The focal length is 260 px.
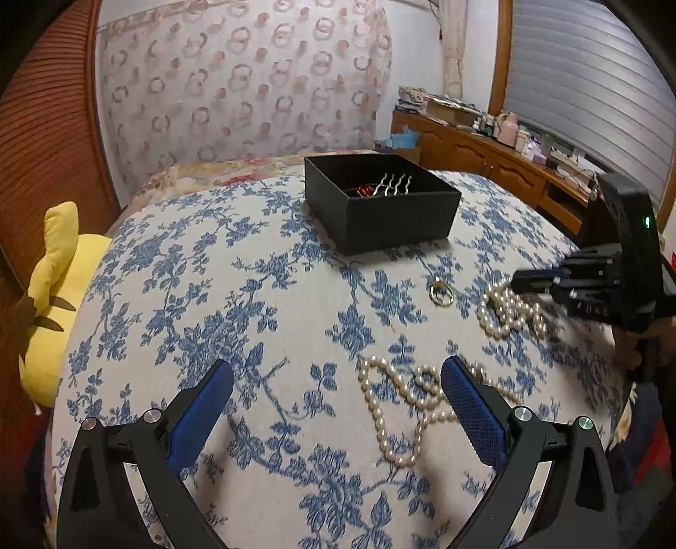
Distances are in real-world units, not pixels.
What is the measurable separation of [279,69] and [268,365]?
2.12 meters

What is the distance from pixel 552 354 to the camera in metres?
0.16

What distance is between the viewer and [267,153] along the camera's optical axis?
1.86 meters

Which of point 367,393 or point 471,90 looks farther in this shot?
point 471,90

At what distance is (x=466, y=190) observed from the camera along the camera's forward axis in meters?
0.39

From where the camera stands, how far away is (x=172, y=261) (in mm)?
219

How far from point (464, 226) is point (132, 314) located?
1.214ft

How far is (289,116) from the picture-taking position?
170.3 centimetres

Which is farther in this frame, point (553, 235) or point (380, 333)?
point (553, 235)

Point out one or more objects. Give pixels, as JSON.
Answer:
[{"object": "small pearl strand", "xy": [380, 406]}]

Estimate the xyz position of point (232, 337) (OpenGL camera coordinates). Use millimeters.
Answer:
(-72, -34, -165)

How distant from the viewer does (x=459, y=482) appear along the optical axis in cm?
10.1

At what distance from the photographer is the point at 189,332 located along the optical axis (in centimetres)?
16.3

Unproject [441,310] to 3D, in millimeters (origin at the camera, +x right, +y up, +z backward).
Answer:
(81, -18, -193)

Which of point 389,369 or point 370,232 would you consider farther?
point 370,232

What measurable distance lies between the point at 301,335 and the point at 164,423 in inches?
4.54

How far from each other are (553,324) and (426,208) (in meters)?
0.17

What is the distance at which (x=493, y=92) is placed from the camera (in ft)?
4.20
